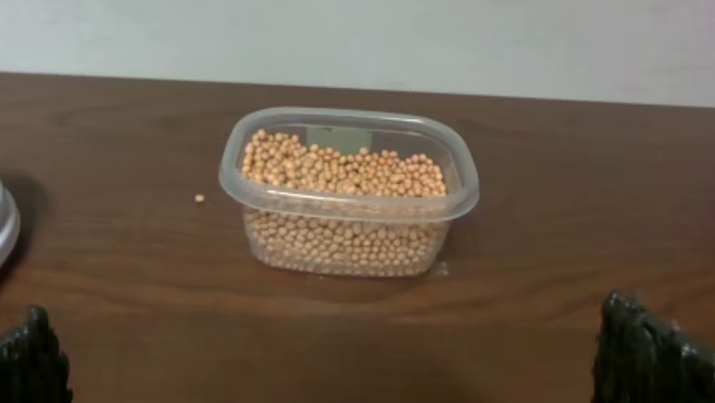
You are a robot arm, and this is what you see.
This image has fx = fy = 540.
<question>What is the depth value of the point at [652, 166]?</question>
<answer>About 20.5 inches</answer>
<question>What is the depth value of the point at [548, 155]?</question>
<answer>About 20.5 inches</answer>
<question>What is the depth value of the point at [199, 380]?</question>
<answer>About 11.0 inches</answer>
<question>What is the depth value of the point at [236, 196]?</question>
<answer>About 12.1 inches</answer>
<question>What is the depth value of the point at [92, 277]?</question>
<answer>About 13.0 inches</answer>
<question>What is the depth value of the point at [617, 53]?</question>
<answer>About 24.3 inches</answer>
